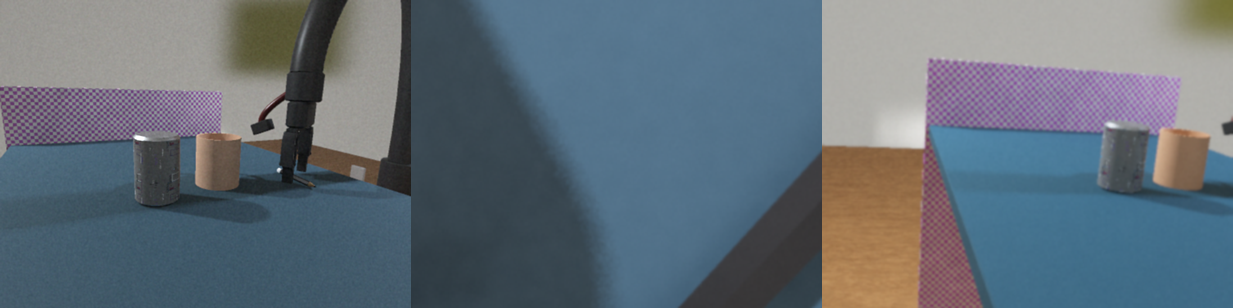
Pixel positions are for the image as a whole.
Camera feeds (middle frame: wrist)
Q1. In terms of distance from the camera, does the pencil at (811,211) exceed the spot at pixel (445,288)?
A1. No

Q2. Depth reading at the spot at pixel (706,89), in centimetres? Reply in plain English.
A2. Estimated at 10.0 centimeters.

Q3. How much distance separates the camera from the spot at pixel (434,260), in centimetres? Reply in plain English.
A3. 11.6 centimeters or so.

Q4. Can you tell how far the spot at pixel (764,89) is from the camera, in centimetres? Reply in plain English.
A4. Around 9.9 centimeters.

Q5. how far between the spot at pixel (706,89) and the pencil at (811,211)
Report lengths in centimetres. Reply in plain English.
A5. roughly 2.2 centimeters

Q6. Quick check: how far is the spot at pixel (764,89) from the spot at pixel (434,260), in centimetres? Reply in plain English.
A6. Straight line: 5.9 centimeters.

